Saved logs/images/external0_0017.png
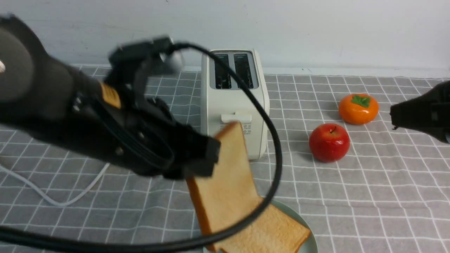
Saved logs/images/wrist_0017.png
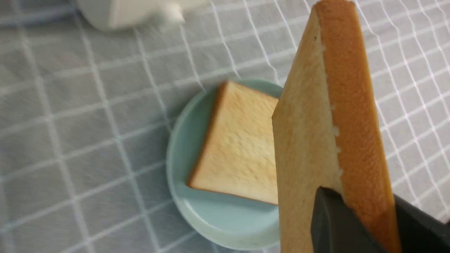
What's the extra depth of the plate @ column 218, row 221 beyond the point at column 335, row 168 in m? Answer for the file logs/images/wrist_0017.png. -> 0.217
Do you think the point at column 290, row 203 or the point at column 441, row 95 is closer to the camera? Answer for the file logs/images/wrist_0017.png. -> point at column 290, row 203
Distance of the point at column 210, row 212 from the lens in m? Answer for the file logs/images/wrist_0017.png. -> 0.317
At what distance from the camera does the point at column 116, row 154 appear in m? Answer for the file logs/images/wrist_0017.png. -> 0.297
